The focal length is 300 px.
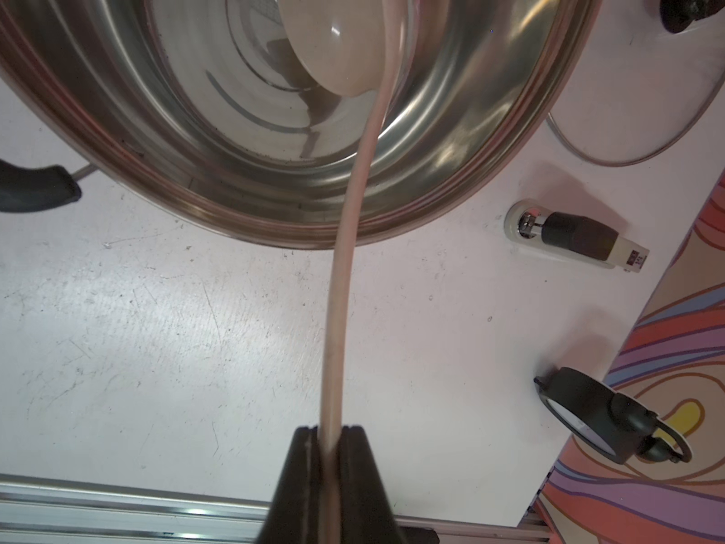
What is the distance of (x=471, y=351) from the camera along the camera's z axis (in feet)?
1.126

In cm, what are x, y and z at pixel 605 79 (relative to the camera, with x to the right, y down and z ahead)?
(22.3, -16.6, 30.1)

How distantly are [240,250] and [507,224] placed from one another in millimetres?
251

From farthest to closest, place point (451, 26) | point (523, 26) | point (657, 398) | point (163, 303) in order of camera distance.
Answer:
point (657, 398) → point (163, 303) → point (451, 26) → point (523, 26)

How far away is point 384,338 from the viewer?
0.306m

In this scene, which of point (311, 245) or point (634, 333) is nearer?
point (311, 245)

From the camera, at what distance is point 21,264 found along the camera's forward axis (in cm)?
19.8

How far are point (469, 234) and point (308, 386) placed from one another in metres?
0.208

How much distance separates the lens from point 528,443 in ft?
1.356

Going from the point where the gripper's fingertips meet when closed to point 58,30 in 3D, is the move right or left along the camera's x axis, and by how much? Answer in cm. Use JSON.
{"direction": "left", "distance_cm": 12.1}

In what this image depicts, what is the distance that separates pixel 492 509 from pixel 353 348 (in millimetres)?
323

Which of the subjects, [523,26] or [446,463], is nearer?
[523,26]

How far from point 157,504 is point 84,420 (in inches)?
4.17

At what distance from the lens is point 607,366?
41.6 cm

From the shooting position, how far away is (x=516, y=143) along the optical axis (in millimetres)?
156

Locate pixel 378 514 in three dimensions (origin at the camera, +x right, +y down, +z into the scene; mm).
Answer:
(3, 46, 63)

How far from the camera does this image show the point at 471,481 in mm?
402

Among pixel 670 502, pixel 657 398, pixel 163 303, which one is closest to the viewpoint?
pixel 163 303

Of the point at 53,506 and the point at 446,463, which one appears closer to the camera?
the point at 53,506

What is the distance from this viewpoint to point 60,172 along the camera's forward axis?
10.3cm

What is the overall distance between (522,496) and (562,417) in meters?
0.140

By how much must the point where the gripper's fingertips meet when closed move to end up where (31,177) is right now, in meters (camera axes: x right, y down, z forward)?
(-0.110, -0.082, 0.003)

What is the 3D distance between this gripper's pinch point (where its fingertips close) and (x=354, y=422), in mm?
248

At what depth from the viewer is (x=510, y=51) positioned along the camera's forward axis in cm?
17.0

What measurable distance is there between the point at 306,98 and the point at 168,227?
5.49 inches

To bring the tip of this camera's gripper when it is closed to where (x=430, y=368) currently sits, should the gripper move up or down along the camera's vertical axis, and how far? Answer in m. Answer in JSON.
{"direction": "down", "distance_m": 0.046}

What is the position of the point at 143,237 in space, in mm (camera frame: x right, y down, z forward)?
(-167, -24, 218)
